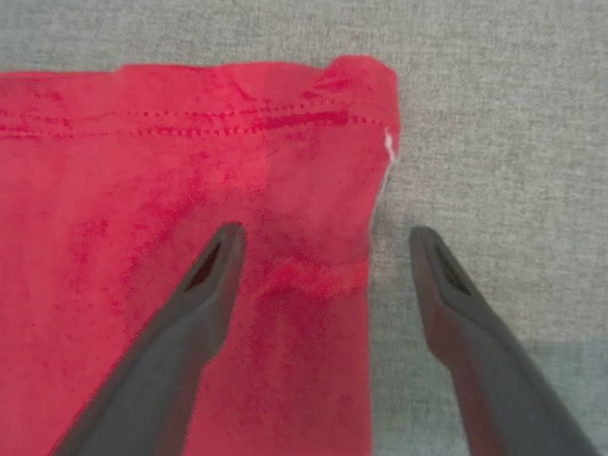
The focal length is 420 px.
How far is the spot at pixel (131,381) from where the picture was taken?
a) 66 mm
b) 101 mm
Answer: a) 66 mm
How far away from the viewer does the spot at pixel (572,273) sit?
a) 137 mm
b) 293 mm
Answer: a) 137 mm
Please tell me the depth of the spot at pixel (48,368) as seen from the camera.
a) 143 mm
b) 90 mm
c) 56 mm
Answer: a) 143 mm
